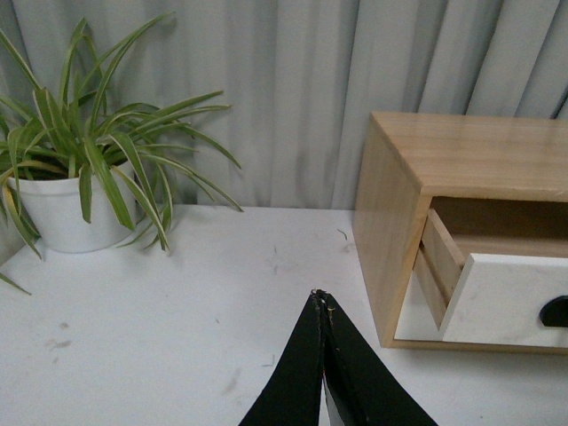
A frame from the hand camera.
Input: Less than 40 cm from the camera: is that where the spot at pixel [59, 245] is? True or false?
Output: false
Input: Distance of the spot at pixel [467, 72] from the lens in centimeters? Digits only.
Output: 54.9
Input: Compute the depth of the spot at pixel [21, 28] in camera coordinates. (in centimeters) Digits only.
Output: 51.7
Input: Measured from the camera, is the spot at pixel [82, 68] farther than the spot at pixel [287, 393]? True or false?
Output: true
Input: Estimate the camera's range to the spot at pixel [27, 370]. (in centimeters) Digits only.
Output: 37.0
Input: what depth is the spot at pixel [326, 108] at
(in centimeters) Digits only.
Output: 58.4
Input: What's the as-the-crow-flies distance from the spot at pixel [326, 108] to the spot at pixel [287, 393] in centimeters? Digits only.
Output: 56.6
